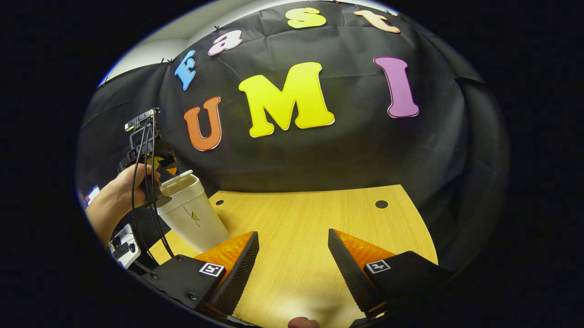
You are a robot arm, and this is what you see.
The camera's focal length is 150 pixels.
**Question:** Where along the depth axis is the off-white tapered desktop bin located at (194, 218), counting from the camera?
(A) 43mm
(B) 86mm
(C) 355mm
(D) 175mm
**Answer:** C

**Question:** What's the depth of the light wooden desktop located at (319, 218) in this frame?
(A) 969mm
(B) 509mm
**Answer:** B

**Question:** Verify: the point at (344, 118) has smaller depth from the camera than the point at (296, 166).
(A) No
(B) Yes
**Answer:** B

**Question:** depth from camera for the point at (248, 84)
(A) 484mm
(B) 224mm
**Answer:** A

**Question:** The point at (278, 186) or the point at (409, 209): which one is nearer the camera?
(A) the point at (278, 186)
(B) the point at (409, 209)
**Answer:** B

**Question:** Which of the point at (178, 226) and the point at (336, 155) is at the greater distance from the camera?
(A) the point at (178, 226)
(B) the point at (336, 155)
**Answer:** B

